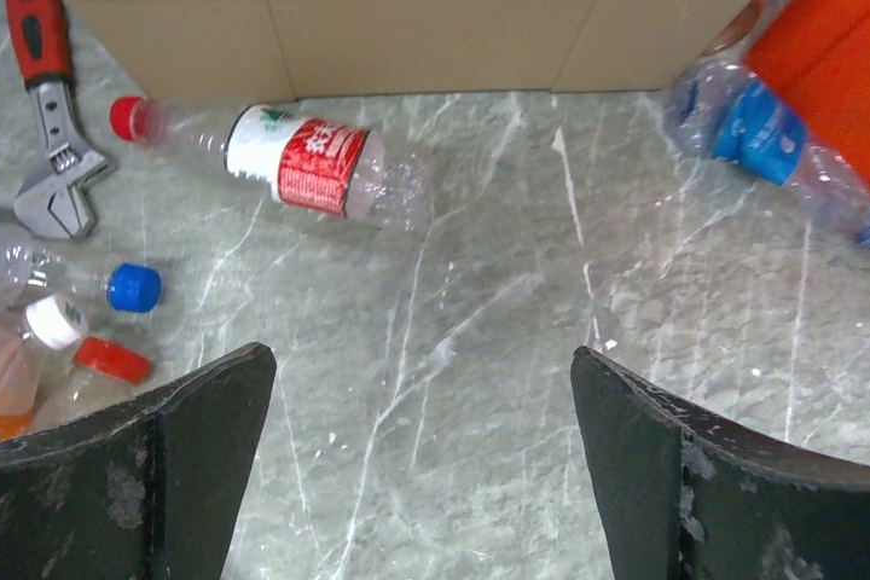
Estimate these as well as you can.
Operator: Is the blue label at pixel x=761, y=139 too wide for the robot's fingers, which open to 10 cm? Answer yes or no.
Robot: no
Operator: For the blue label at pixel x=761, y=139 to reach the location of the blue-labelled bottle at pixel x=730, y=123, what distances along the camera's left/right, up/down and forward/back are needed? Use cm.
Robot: 1.7 cm left, 1.5 cm up, 1.0 cm forward
